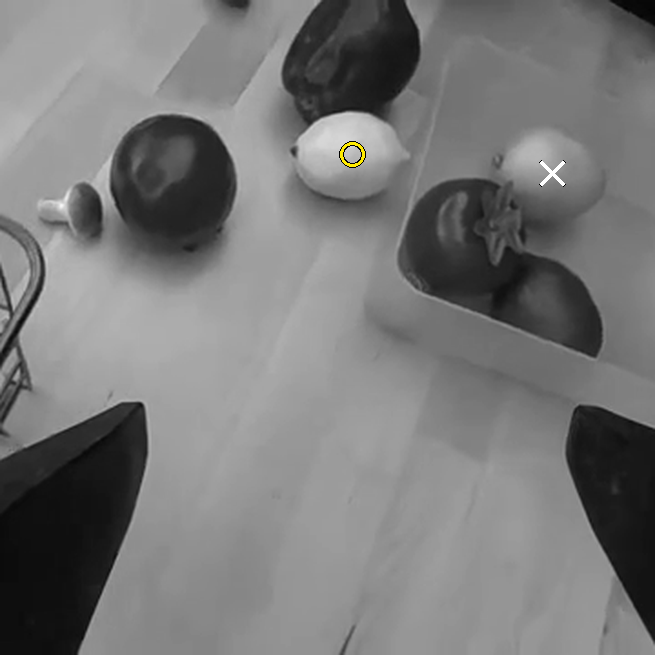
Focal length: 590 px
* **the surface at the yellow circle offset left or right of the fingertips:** Right by 1 inch.
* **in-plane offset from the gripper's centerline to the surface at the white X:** Right by 6 inches, up by 1 inch.
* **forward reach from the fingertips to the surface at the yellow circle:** 10 inches.
